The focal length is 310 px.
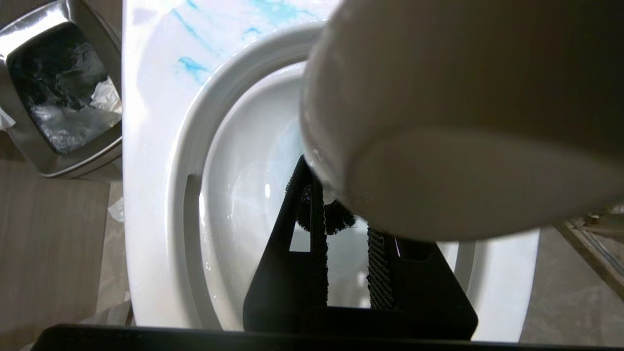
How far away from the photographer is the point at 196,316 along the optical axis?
0.286 metres

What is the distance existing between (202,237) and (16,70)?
370 millimetres

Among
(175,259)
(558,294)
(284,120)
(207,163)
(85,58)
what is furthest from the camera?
(558,294)

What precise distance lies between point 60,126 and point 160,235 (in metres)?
0.306

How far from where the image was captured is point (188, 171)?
0.305 m

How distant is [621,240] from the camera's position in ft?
2.019

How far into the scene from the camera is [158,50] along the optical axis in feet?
0.946

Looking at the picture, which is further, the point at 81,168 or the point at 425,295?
the point at 81,168

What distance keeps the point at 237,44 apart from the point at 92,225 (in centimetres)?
61.0

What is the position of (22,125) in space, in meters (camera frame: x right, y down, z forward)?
(-0.383, -0.065, 0.418)

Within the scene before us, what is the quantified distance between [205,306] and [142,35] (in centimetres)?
26.3

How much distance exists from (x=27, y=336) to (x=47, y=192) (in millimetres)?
256

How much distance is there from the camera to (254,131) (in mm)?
381

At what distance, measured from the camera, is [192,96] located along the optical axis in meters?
0.285

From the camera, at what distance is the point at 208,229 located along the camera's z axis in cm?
34.2

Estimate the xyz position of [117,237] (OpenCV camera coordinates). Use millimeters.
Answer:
(-440, 143, 713)

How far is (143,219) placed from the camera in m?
0.279

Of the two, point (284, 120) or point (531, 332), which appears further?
point (531, 332)

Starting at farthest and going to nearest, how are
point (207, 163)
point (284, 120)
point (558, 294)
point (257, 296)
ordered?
1. point (558, 294)
2. point (284, 120)
3. point (207, 163)
4. point (257, 296)

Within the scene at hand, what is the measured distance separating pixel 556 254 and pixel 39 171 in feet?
3.039

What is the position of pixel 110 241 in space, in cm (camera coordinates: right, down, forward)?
(-45.5, 15.3, 71.4)

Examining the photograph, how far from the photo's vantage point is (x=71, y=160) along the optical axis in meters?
0.414
